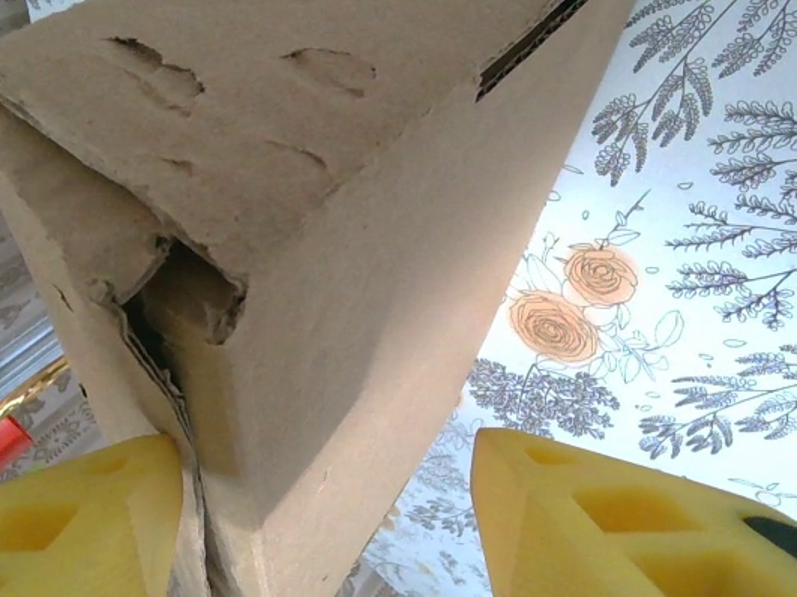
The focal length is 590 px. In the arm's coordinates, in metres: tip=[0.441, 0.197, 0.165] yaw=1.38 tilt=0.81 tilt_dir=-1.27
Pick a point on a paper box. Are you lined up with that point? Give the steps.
Paper box: at (272, 162)
Spot straight below the gripper: (664, 87)
Gap right in the picture ≈ -0.015 m
Gap up in the picture ≈ 0.047 m, after correcting for the viewing angle (in raw pixels, the point is below the landing spot)
Picture right, in the arm's axes = (cos(yaw), sin(yaw)) = (cos(1.38), sin(1.38)) = (0.190, 0.982)
Picture up, in the arm's axes = (-sin(yaw), cos(yaw)) = (-0.982, 0.190)
Move = gap right · picture right + gap up · picture up = -0.015 · (0.190, 0.982) + 0.047 · (-0.982, 0.190) = (-0.049, -0.006) m
New position = tip + move = (0.441, 0.197) + (-0.049, -0.006) = (0.392, 0.191) m
Distance to move = √((-0.049)² + (-0.006)²) = 0.049 m
Lined up (within 0.02 m)? 0.049 ≥ 0.02, so no
